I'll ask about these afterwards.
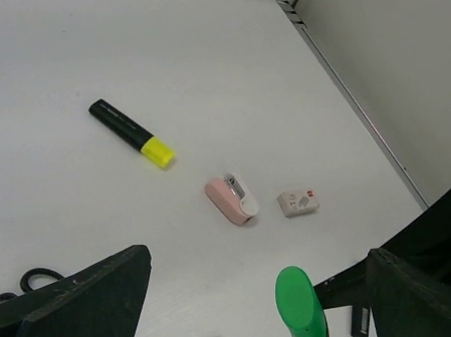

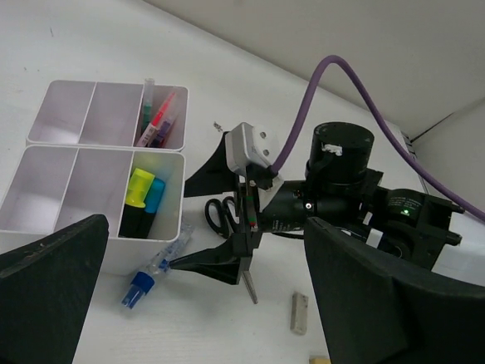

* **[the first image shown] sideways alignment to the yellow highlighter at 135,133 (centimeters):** left: 15
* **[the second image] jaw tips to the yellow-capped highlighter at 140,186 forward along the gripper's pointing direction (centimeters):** 12
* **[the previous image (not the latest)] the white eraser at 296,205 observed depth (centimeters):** 52
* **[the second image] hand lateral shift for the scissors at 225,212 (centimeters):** right: 2
